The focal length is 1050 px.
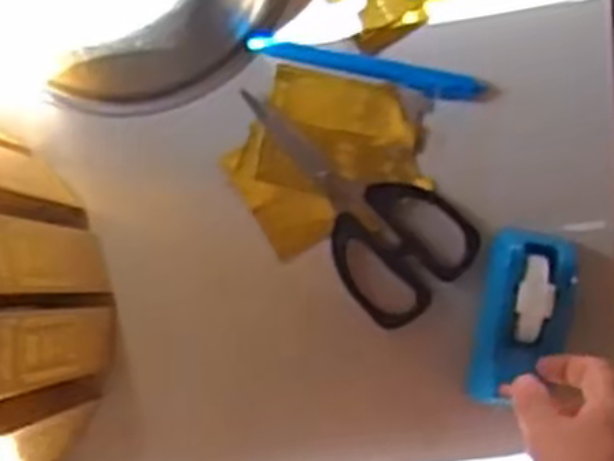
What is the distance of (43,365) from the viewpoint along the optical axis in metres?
0.588

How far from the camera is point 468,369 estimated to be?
70.8 centimetres

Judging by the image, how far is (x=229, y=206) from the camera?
0.727 m

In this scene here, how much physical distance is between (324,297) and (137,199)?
0.479 ft

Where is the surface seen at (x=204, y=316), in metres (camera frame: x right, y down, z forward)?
(-0.071, 0.060, 0.733)

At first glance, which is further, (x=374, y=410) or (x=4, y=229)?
(x=374, y=410)

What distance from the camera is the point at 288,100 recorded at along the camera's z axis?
0.719 m

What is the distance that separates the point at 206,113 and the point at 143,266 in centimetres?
11.5

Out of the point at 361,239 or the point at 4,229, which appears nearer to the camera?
the point at 4,229

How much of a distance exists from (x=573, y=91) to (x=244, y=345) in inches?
11.15

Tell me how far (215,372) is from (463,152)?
229 mm

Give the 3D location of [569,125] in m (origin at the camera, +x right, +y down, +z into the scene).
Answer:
(0.177, -0.071, 0.718)

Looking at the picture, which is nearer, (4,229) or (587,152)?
(4,229)

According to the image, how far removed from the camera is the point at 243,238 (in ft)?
2.390

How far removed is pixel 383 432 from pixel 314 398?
0.171 ft

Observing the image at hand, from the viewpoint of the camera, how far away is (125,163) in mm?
731

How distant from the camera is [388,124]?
0.709 meters

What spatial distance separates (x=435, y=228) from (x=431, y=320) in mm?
62

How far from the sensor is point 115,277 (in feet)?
2.410

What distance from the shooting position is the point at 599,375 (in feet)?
2.015

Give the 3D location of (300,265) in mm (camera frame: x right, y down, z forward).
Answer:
(-4, 24, 727)
